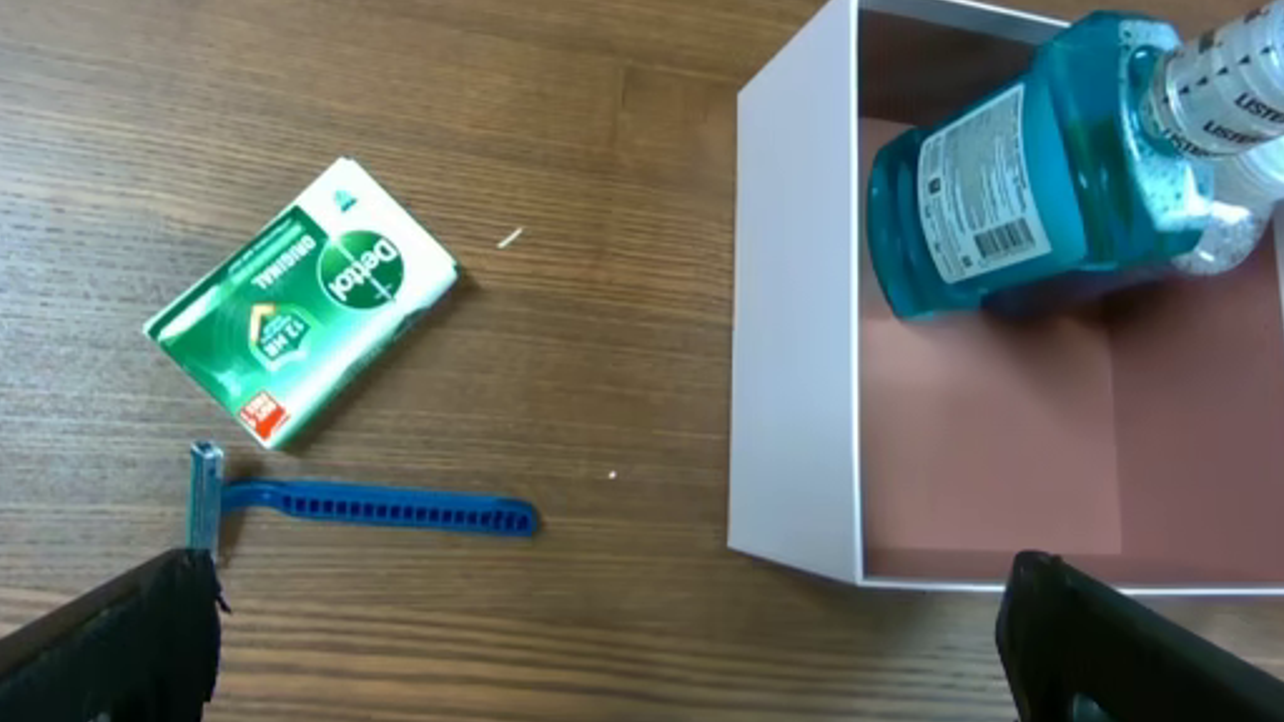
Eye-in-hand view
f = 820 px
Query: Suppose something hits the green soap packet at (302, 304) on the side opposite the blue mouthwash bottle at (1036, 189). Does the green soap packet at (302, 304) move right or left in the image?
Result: right
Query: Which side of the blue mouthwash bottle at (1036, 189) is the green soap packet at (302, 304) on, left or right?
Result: left
